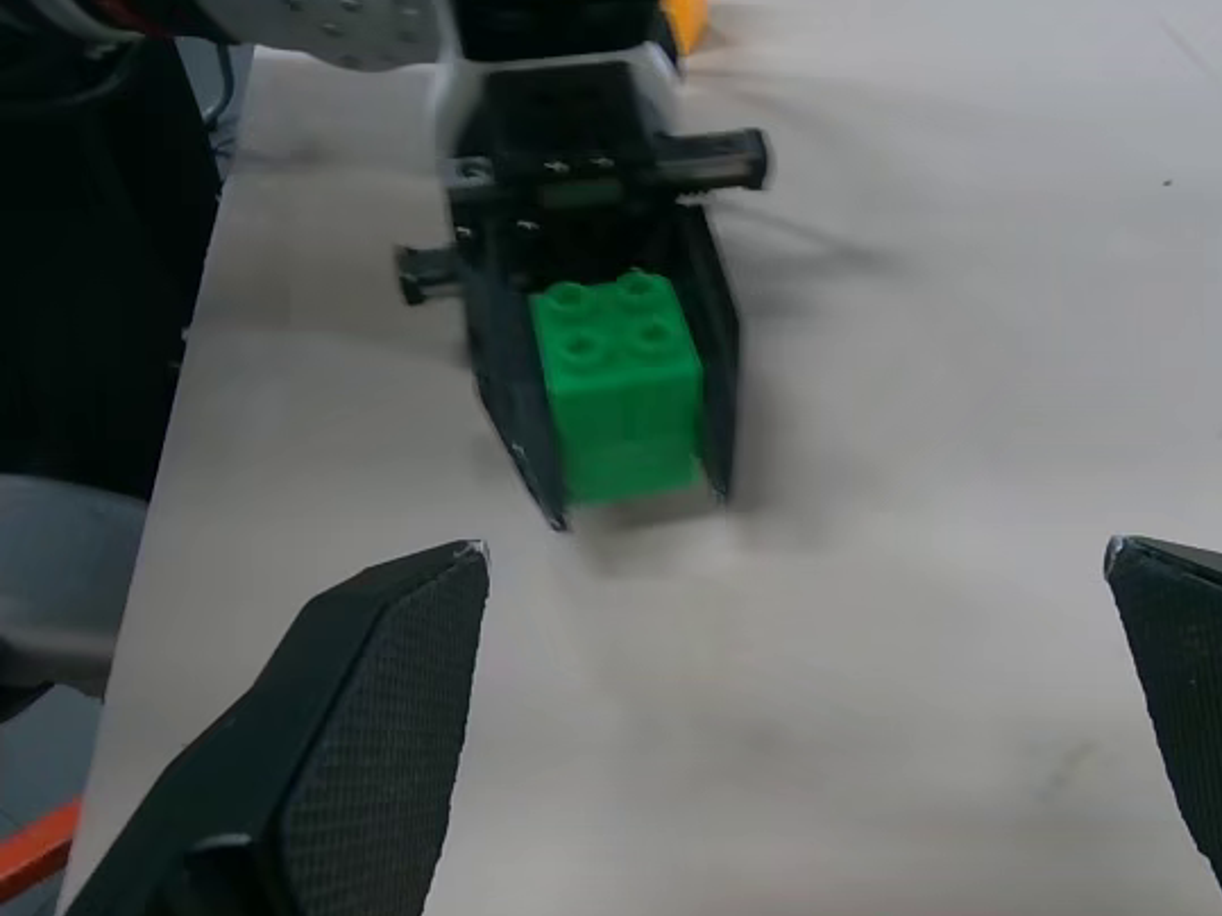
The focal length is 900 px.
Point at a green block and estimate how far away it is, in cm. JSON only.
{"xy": [617, 350], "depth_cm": 18.6}
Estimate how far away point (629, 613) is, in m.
0.204
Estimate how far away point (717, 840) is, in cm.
17.4
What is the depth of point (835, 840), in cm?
17.3
